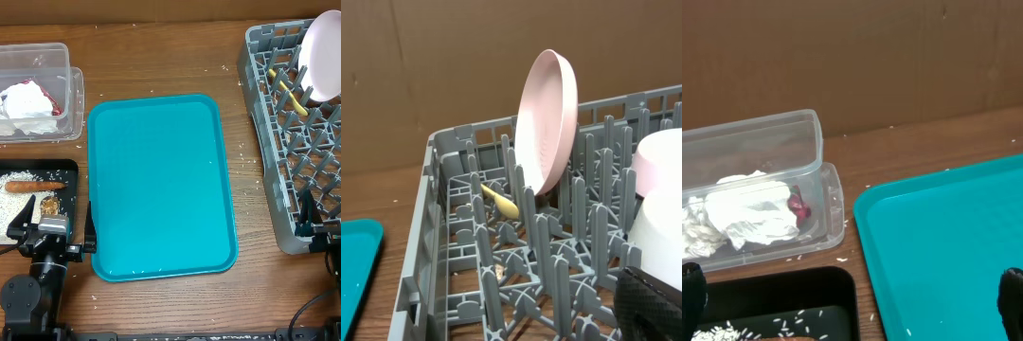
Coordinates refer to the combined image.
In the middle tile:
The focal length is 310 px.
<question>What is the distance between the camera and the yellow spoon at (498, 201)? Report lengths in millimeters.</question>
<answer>348mm.</answer>
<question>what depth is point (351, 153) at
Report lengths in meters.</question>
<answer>0.614m.</answer>
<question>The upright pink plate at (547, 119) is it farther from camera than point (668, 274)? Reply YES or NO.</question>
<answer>YES.</answer>
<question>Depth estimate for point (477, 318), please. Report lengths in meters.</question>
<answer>0.275m.</answer>
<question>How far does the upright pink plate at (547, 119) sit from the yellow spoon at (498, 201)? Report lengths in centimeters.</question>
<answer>14.3cm.</answer>
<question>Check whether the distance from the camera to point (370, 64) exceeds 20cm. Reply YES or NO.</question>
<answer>YES.</answer>
